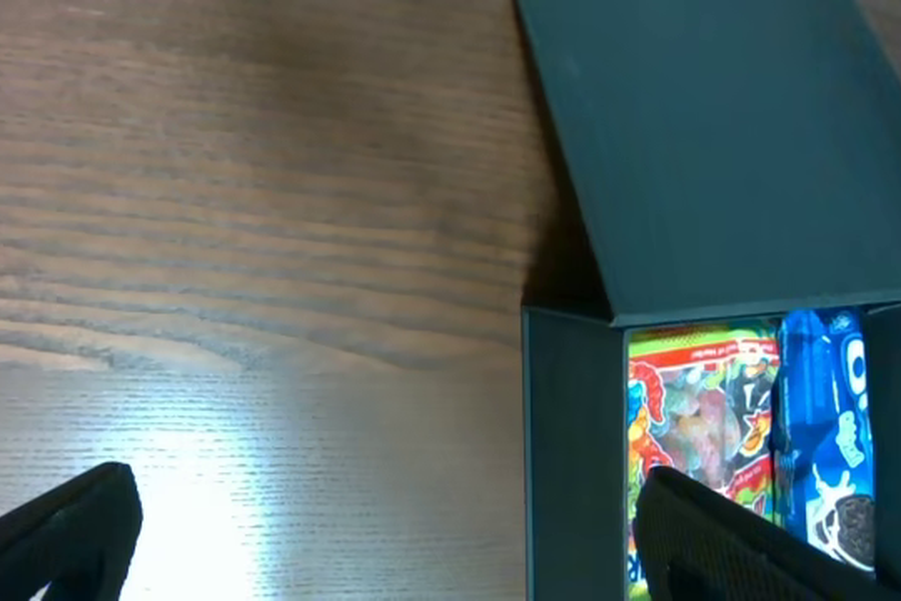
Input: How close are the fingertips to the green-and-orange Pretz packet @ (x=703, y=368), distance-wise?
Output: 24.1 centimeters.
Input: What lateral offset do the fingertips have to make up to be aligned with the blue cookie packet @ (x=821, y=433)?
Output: Right by 22.9 centimeters.
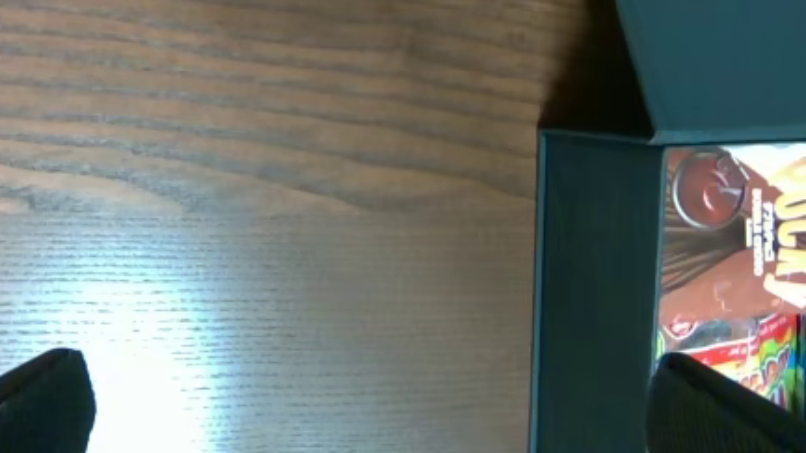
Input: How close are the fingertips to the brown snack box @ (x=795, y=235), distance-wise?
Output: 23.5 centimeters.
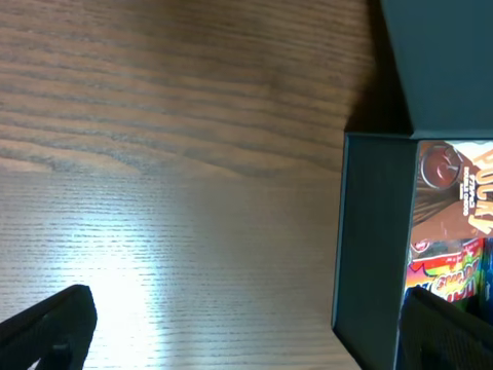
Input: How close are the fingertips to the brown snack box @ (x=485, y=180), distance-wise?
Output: 23.0 centimeters.
